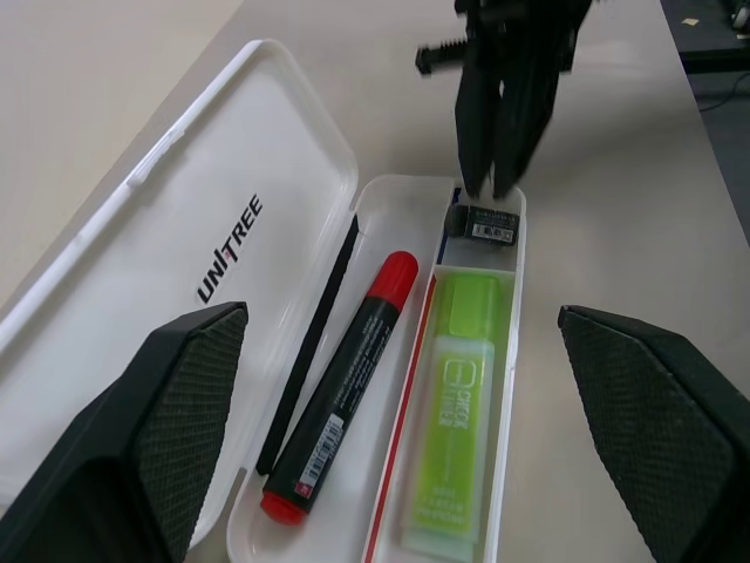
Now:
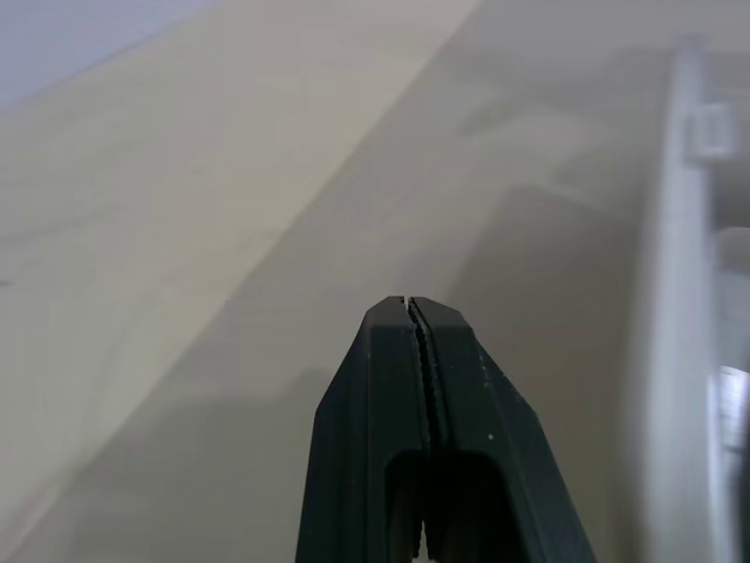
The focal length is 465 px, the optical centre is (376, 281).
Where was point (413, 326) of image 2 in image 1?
on the gripper
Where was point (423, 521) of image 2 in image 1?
on the gripper
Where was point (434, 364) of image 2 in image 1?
on the gripper
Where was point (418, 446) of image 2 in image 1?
on the gripper
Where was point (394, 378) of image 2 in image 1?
on the gripper
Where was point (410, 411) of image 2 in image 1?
on the gripper
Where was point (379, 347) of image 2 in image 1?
on the gripper
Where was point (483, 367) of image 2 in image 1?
on the gripper
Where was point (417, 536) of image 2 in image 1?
on the gripper
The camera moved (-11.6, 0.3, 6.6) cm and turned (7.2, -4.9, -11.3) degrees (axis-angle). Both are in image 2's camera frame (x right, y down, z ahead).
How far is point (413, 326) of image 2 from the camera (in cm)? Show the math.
Same point in image 1: it moves with the camera, so can't triangulate
Estimated depth ~ 7.8 cm
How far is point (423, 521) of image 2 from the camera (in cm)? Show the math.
Same point in image 1: it moves with the camera, so can't triangulate
Estimated depth ~ 6.5 cm
